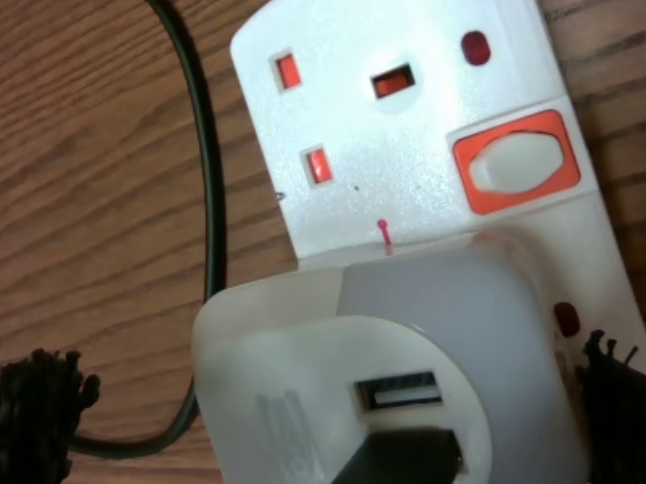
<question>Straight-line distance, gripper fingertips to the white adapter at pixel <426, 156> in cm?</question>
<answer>5 centimeters</answer>
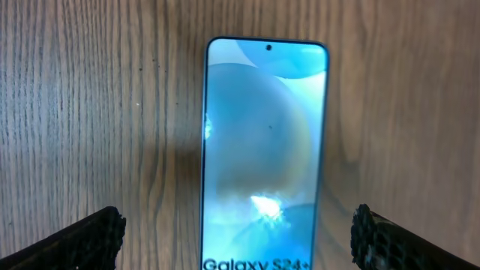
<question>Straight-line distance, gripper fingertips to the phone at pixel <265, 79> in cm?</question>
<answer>9 centimeters</answer>
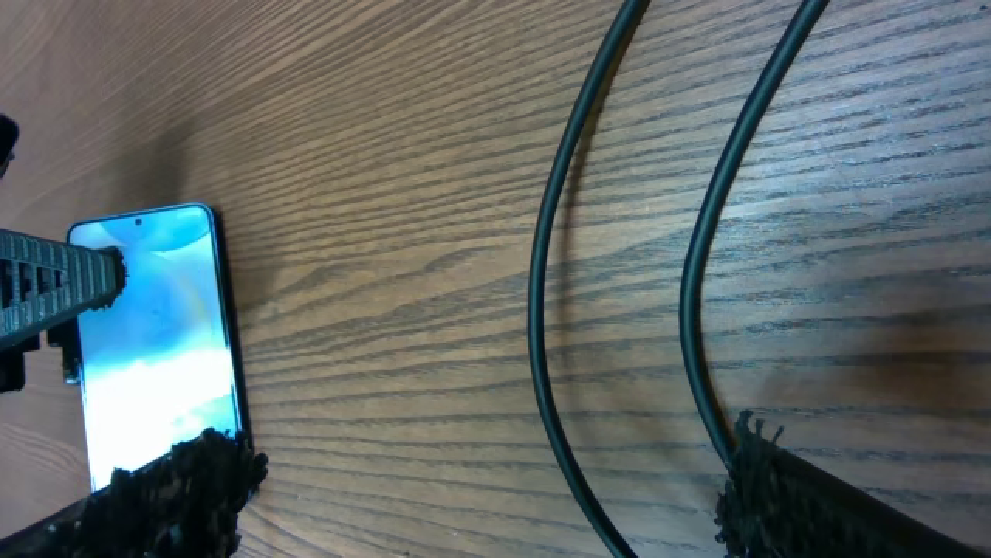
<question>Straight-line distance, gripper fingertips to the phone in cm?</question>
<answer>23 centimeters</answer>
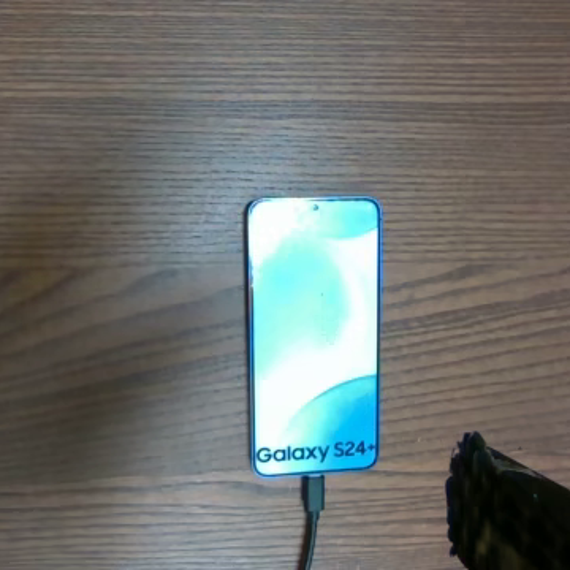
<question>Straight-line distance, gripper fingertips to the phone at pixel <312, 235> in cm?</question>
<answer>21 centimeters</answer>
